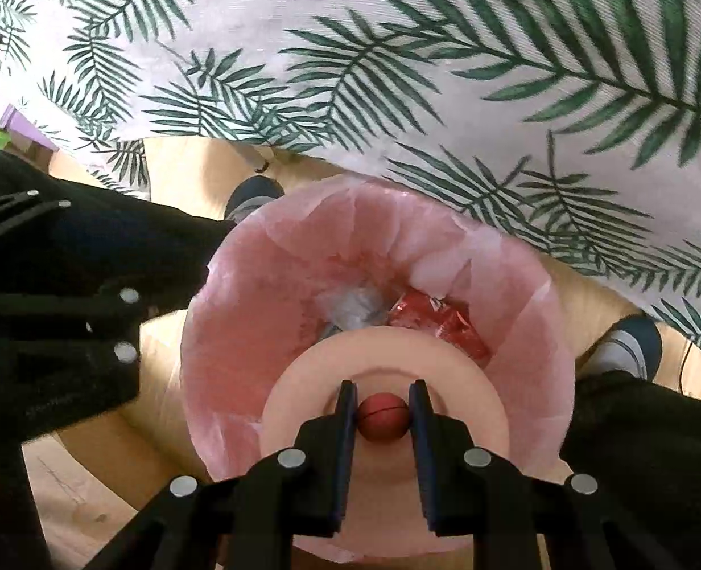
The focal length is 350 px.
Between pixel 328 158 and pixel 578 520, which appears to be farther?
pixel 328 158

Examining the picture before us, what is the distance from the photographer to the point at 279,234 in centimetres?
29.0

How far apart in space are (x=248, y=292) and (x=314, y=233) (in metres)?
0.085

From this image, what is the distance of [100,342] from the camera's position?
9.0 centimetres

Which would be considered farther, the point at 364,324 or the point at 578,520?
the point at 364,324

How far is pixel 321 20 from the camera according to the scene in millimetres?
109

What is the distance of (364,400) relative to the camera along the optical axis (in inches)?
4.72

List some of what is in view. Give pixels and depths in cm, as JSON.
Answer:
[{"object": "peach lid", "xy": [291, 401], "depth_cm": 12.1}, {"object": "pink bag", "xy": [246, 327], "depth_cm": 33.7}]

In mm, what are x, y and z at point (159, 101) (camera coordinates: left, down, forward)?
(149, -142, 214)

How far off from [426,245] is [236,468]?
0.842ft

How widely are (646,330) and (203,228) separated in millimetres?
640

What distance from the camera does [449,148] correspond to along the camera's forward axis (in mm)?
165

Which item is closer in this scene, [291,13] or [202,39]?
[291,13]

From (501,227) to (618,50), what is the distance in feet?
0.506

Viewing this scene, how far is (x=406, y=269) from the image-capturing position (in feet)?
1.255

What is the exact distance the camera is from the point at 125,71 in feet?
0.590

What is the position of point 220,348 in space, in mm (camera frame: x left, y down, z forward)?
(122, 57, 308)

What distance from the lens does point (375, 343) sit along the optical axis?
0.135 m
